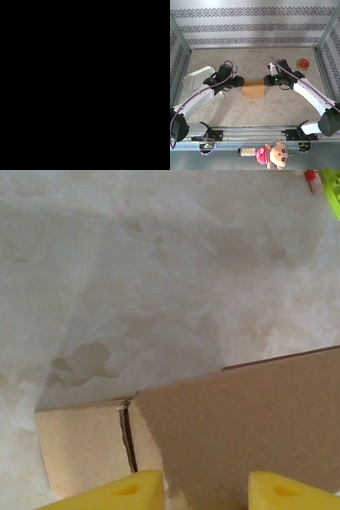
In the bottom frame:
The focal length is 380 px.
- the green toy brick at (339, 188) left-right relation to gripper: right
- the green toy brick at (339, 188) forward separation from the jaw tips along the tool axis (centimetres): 38
